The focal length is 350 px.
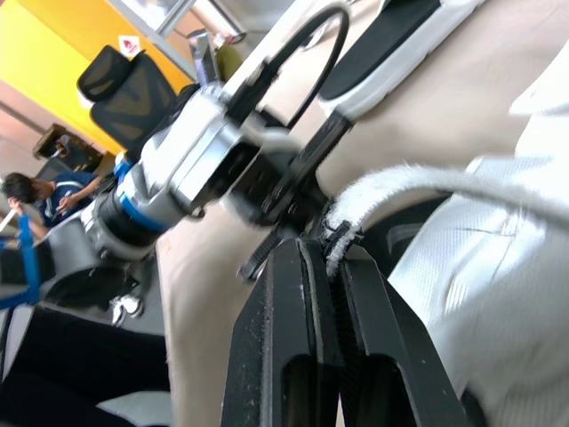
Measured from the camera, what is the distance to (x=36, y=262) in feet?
0.931

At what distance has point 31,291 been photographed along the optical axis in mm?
276

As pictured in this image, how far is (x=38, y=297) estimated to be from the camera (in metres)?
0.281

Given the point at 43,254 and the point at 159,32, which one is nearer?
the point at 43,254

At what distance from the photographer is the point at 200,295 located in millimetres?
336

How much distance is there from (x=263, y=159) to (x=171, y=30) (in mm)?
1023

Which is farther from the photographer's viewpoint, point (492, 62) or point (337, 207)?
point (492, 62)

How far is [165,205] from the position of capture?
26.1cm

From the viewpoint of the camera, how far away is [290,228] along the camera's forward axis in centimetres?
20.2

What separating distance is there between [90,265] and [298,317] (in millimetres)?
282

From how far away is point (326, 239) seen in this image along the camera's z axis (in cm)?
7.7

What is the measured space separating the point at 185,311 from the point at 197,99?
23.4cm

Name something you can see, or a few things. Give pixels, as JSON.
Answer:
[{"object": "fuzzy strap", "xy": [419, 182]}]

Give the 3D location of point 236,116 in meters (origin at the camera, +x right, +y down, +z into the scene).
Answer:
(-0.023, -0.046, 0.165)

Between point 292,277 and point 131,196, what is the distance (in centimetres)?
23.1

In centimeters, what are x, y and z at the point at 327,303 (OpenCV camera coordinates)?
(0.8, 1.7, 6.5)

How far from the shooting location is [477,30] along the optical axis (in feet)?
0.874
